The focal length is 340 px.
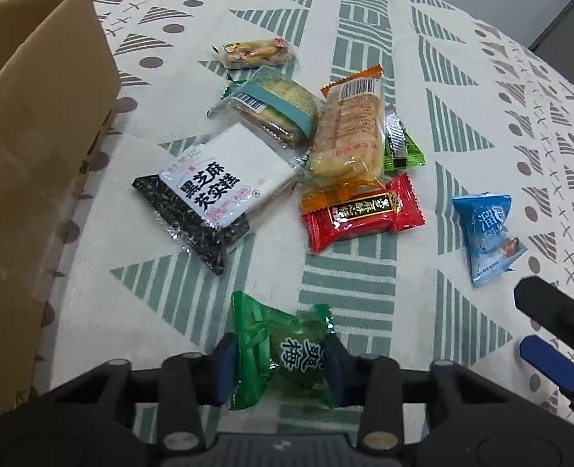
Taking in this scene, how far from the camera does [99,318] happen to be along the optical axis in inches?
5.96

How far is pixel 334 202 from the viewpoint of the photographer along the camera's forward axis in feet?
0.608

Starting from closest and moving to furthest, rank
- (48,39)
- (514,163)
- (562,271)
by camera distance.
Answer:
(48,39) < (562,271) < (514,163)

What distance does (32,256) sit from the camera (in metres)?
0.120

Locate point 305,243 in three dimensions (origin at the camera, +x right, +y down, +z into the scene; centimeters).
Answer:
(1.1, 0.5, 19.1)

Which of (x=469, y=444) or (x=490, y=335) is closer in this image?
(x=469, y=444)

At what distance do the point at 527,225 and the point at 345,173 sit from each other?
184 mm

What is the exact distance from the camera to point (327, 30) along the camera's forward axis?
277mm

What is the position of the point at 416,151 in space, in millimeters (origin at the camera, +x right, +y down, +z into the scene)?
(85, -55, 209)

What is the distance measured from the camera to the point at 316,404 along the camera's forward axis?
15.8 centimetres

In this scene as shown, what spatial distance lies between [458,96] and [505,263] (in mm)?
169

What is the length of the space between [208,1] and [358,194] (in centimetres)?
23.9

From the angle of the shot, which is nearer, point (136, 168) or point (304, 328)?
point (304, 328)

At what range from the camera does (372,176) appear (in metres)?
0.173

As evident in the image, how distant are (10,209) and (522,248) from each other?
0.933 feet

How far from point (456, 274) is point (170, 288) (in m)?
0.175

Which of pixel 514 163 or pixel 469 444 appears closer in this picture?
pixel 469 444

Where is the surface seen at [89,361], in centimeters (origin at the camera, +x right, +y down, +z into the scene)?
(-10.0, 6.3, 14.2)

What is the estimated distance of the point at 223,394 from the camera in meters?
0.096

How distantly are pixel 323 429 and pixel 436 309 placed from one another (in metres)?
0.098

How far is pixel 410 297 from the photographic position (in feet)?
0.623

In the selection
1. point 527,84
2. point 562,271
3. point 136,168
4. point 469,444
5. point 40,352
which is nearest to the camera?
point 469,444

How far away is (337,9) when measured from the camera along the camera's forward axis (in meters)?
0.296
